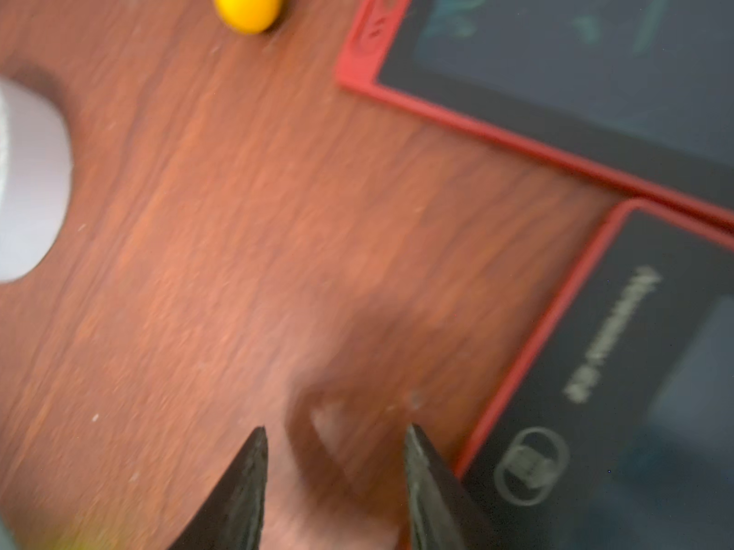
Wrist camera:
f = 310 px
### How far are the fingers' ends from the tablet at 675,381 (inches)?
3.5 in

